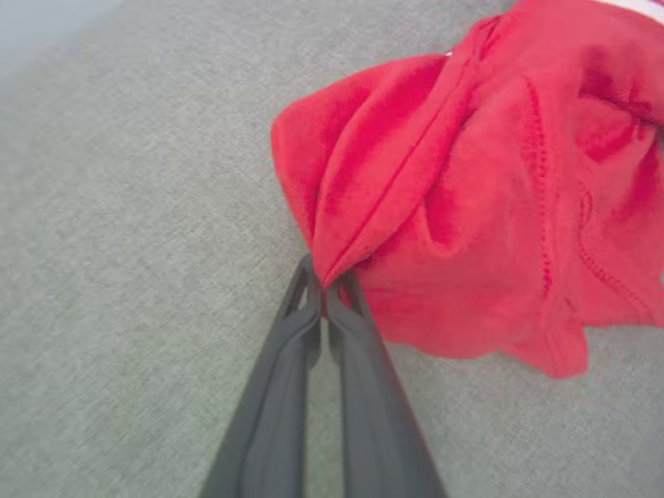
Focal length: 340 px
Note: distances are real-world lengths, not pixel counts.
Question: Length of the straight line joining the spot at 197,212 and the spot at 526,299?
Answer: 6 inches

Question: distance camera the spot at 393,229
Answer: 4 inches

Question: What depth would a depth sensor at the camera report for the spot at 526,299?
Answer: 4 inches

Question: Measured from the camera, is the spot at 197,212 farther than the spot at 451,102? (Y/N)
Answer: Y

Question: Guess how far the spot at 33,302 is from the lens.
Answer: 6 inches

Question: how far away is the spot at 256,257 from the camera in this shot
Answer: 6 inches

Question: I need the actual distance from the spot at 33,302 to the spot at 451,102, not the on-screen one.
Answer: 8 inches

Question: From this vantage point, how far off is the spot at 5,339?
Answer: 6 inches

